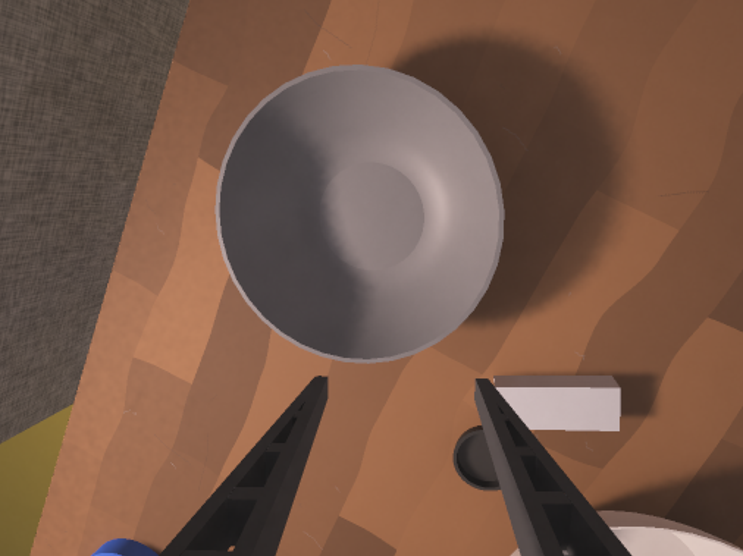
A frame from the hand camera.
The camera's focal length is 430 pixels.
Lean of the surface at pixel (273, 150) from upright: 38°
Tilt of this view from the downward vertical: 19°
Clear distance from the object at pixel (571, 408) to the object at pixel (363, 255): 68 millimetres
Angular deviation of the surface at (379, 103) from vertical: 38°
